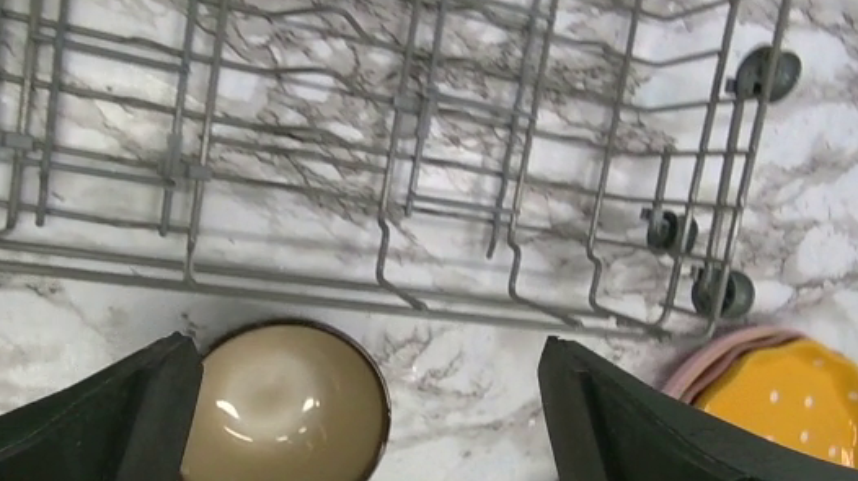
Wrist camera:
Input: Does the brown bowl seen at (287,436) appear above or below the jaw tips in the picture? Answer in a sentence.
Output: In the picture, the brown bowl seen at (287,436) is below the jaw tips.
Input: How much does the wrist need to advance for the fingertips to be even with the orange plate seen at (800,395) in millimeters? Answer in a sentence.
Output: In the pointing direction, the distance still to close between the jaws and the orange plate is 146mm.
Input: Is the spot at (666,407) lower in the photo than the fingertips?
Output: Yes.
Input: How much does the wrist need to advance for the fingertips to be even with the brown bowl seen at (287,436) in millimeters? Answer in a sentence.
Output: In the pointing direction, the distance still to close between the jaws and the brown bowl seen at (287,436) is 85mm.
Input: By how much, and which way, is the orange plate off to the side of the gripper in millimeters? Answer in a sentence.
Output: The left/right displacement of the orange plate relative to the tool tip is 300mm to the right.
